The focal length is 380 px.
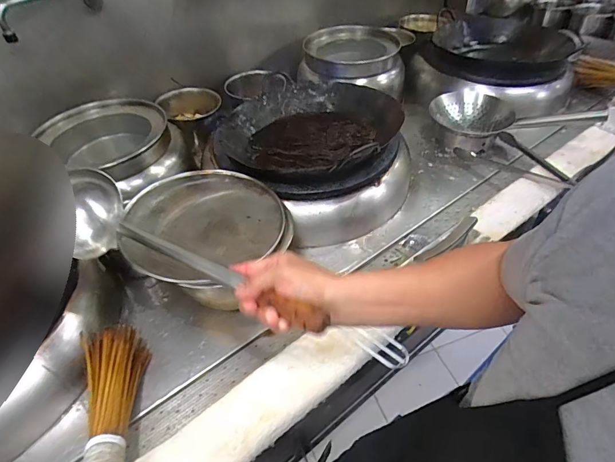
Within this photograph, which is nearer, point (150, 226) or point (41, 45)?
point (150, 226)

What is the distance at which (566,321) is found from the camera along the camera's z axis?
21.2 cm

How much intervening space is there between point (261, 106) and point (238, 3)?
487mm

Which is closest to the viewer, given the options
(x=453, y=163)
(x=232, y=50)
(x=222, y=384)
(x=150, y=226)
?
(x=222, y=384)

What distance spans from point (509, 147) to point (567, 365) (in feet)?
3.31

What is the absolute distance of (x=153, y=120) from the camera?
982 mm

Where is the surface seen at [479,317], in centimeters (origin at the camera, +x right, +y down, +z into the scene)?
(19.2, 9.7, 42.2)

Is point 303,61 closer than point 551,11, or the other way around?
point 303,61

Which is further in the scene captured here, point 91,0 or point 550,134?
point 550,134

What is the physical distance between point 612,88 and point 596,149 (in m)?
0.45

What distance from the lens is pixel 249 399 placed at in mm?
564

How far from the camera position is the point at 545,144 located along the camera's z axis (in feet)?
3.48

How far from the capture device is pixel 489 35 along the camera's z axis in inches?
53.92

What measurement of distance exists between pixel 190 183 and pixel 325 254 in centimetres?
33.2

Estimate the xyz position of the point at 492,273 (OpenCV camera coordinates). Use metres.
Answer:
(0.200, 0.046, 0.406)

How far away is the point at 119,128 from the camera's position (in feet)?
3.23

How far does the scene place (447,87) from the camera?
121.4cm

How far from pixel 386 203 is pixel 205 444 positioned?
0.62 m

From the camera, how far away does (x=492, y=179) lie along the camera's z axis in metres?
0.99

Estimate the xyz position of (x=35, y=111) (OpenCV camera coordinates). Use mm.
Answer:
(-750, -329, 1036)

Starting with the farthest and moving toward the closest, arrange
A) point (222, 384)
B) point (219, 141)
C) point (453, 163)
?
point (453, 163) > point (219, 141) > point (222, 384)

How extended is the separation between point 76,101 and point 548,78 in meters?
1.40

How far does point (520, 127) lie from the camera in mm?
1028
